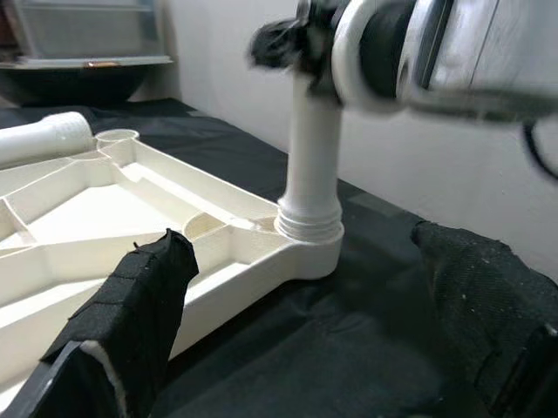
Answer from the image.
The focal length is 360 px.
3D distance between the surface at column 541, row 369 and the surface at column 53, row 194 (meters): 0.410
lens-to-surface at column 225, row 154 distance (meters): 0.529
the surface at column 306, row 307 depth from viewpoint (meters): 0.252
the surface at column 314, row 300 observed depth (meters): 0.259
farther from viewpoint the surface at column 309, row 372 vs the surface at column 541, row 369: surface at column 309, row 372
